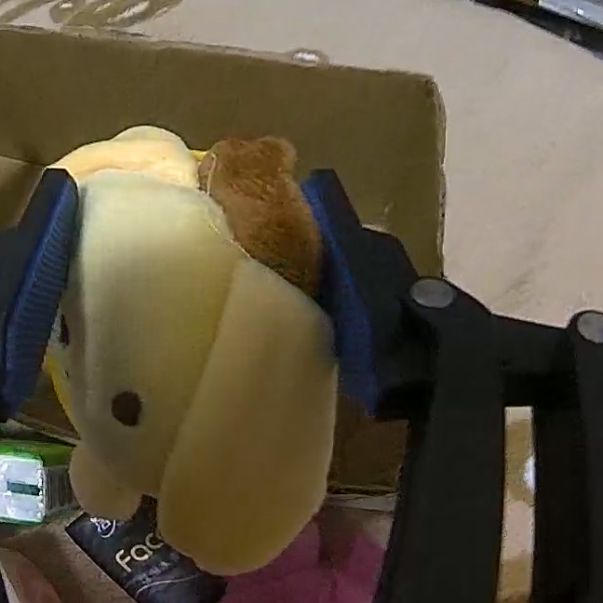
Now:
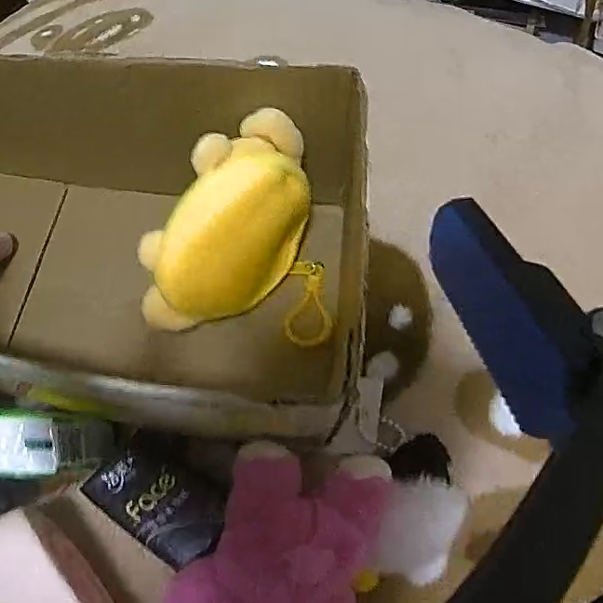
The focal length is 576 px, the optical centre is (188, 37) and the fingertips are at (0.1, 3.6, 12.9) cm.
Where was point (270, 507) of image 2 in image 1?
[282, 573]
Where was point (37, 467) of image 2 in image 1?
[20, 514]
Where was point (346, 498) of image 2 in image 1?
[365, 568]
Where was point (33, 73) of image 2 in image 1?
[47, 47]
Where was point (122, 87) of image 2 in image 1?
[150, 71]
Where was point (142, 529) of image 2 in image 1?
[133, 580]
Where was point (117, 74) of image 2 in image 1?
[146, 57]
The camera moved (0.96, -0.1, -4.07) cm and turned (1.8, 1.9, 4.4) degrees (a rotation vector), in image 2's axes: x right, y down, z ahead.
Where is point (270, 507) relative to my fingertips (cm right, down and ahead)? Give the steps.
Same point in image 1: (282, 573)
Lens distortion: too large to triangulate
Estimated depth ≈ 15.5 cm
Right of the camera ≈ 2.9 cm
Down from the camera ≈ 17.0 cm
From the fingertips = (right, down, depth) − fingertips = (2.9, 17.0, 15.5) − (0.1, 3.6, 12.9) = (2.8, 13.4, 2.6) cm
Between the fingers? no
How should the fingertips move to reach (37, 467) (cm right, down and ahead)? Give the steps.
Same point in image 1: (20, 514)
Lens distortion: too large to triangulate
Estimated depth ≈ 16.2 cm
Right of the camera ≈ -5.5 cm
Down from the camera ≈ 15.8 cm
From the fingertips = (right, down, depth) − fingertips = (-5.5, 15.8, 16.2) − (0.1, 3.6, 12.9) = (-5.6, 12.2, 3.3) cm
Between the fingers? no
